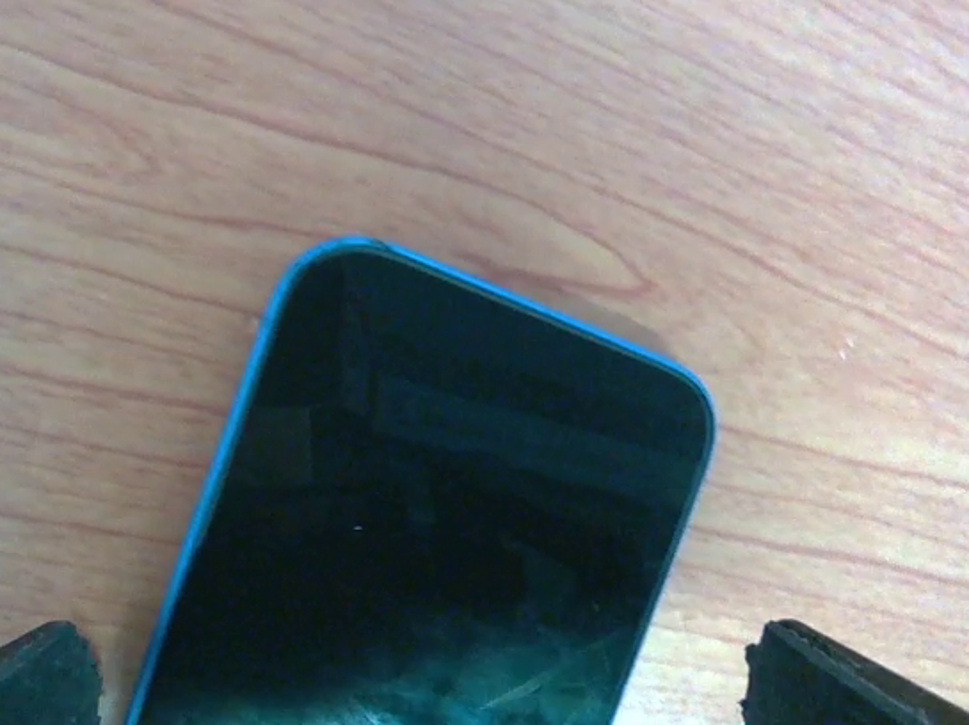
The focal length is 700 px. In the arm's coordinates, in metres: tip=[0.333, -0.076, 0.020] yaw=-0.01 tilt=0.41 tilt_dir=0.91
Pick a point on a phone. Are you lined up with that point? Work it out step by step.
Phone: pixel (454, 484)
Going straight down, the gripper lands at: (407, 643)
Gap right in the image ≈ 0.007 m
Gap up in the image ≈ 0.024 m
Image right, in the arm's axes = (cos(yaw), sin(yaw)) = (cos(-0.01), sin(-0.01)) = (1.000, -0.010)
Image up, in the arm's axes = (-sin(yaw), cos(yaw)) = (0.010, 1.000)
Move = gap right * image right + gap up * image up = 0.007 * (1.000, -0.010) + 0.024 * (0.010, 1.000) = (0.007, 0.024) m
New position = tip + move = (0.333, -0.076) + (0.007, 0.024) = (0.340, -0.052) m
Distance to move = sqrt(0.007^2 + 0.024^2) = 0.025 m
Lined up (within 0.02 m)? 0.025 >= 0.02, so no
